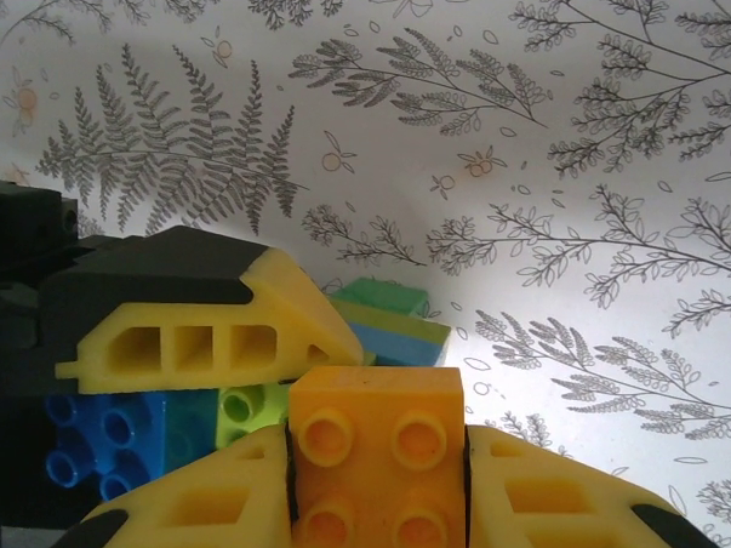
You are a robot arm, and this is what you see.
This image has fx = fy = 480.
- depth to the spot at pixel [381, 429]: 8 cm
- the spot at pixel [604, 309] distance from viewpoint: 19 cm
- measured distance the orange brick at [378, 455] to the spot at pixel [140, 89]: 23 cm
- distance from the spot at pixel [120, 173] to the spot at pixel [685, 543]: 27 cm
